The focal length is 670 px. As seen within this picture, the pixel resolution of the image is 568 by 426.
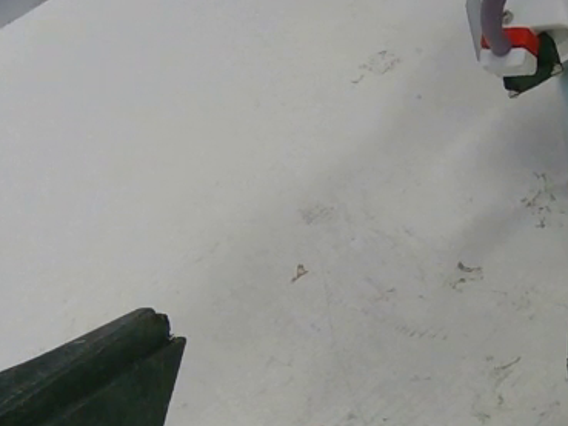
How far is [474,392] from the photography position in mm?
341

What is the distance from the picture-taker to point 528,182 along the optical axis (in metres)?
0.396

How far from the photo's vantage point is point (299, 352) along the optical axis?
1.200 feet

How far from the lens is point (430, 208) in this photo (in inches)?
15.61

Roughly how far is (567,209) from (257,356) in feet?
0.664

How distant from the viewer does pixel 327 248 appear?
0.393 m

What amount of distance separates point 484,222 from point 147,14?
27.9 cm

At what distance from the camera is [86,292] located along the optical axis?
1.311 ft

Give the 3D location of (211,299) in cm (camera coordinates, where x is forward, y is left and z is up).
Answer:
(38.8, 4.0, -4.9)

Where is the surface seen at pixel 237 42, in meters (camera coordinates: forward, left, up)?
(0.474, 0.029, 0.117)

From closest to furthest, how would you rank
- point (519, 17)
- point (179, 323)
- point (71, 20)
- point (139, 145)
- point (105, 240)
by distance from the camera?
point (519, 17)
point (179, 323)
point (105, 240)
point (139, 145)
point (71, 20)

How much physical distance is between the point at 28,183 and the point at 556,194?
326 millimetres

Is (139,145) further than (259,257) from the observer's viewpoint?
Yes

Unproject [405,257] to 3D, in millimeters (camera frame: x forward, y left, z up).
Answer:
(384, -72, -26)

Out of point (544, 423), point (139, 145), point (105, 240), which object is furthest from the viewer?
point (139, 145)

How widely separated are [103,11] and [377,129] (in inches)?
8.57

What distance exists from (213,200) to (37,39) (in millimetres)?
185

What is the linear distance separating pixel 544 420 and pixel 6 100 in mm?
391

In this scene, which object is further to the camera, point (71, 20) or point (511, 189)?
point (71, 20)

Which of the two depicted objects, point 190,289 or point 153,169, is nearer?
point 190,289

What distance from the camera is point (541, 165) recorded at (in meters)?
0.401

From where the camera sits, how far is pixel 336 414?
34.7cm

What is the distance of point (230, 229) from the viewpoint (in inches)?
16.03
